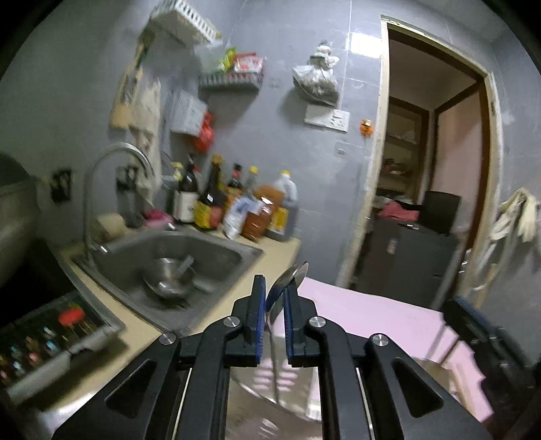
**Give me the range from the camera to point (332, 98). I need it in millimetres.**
661 millimetres

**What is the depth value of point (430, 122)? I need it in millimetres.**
1472 millimetres

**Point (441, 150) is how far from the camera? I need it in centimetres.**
134.3 centimetres

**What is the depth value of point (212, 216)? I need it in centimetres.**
68.4 centimetres

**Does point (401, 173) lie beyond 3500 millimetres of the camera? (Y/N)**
N

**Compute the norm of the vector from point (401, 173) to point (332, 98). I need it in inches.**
62.3 inches

